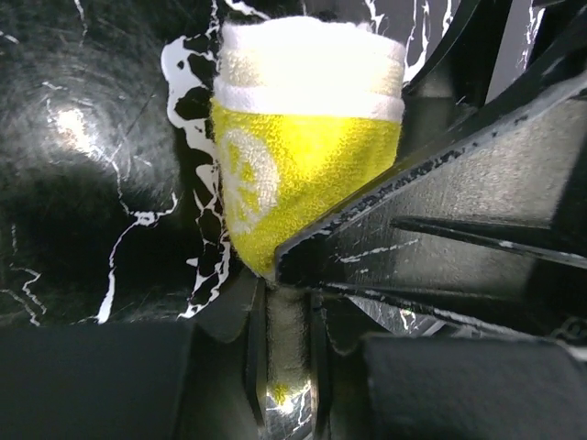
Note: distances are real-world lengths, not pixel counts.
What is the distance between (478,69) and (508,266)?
91 mm

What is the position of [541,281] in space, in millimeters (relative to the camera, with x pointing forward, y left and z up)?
(90, -63, -15)

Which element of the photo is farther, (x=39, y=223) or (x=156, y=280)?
(x=156, y=280)

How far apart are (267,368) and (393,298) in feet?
0.186

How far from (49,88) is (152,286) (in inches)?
2.74

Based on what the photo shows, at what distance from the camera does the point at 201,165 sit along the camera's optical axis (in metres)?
0.130

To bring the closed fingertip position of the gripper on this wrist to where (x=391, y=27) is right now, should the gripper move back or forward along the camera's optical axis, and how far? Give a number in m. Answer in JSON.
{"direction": "forward", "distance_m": 0.027}

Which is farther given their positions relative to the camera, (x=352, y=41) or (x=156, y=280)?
(x=156, y=280)

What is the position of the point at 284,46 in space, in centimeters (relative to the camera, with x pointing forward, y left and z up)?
(9.0, 0.3, 4.5)

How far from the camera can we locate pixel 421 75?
145mm

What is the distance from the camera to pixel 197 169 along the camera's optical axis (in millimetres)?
129

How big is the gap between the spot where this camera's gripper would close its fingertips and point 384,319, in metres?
0.117

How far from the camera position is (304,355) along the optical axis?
0.123 meters

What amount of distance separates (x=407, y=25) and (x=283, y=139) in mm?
135

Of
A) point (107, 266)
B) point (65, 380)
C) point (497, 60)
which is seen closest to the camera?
point (65, 380)

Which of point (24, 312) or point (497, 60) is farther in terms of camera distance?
point (497, 60)

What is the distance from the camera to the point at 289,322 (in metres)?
0.118

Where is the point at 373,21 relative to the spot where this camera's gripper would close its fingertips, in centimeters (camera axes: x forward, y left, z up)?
(1.9, -3.9, 11.5)

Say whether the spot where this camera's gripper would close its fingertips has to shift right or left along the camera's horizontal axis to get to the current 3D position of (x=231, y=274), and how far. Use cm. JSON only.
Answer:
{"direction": "left", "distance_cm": 2.5}

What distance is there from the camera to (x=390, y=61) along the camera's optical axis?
0.321ft

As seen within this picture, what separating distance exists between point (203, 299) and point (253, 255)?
0.045 m

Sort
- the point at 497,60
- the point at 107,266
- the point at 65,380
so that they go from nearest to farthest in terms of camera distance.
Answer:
the point at 65,380 → the point at 107,266 → the point at 497,60

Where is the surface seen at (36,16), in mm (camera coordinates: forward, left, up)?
(92, 67, 54)

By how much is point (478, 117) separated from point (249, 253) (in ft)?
0.238

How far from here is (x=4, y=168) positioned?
0.310ft

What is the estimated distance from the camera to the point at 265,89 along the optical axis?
93mm

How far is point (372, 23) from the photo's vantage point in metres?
0.168
